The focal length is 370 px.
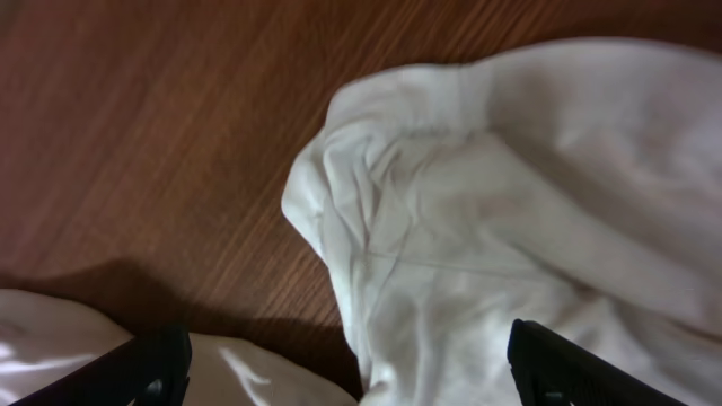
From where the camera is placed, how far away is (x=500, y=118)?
12.4 centimetres

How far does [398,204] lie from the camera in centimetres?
12.5

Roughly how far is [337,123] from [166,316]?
0.12 m

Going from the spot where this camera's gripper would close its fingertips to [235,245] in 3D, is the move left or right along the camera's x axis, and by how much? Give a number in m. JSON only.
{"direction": "left", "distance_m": 0.052}

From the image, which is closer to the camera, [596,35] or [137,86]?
[596,35]

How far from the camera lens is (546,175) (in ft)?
0.39

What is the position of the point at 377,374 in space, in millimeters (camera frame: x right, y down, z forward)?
(6, 55, 115)

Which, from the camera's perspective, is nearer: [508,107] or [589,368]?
[589,368]

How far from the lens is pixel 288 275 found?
14.7 centimetres

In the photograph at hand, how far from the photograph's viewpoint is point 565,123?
11.8cm

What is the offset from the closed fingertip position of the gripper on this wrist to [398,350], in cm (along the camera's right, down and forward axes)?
(1.3, 1.2, 2.0)

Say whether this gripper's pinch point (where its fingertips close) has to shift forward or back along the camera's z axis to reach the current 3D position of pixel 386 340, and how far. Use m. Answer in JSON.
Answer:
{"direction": "forward", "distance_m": 0.022}

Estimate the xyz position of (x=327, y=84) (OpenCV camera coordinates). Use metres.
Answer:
(-0.012, -0.048, 0.150)

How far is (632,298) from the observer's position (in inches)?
4.12

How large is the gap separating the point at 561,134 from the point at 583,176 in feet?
0.05

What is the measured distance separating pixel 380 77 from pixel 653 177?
9.5 centimetres

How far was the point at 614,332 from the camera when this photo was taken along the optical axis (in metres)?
0.10

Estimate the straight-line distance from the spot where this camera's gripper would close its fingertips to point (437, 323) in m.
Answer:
0.04

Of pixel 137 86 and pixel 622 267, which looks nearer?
pixel 622 267

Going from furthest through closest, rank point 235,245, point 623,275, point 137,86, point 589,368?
1. point 137,86
2. point 235,245
3. point 623,275
4. point 589,368

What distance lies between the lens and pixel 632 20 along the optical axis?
0.12 m

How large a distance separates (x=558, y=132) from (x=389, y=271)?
0.234ft

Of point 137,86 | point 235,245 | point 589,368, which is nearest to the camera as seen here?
point 589,368

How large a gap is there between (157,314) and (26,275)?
95 mm

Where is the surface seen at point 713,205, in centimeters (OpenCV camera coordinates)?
(10.1, 0.1, 10.3)

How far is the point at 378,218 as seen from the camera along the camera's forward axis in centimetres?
12.6

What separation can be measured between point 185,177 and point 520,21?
15.2 cm
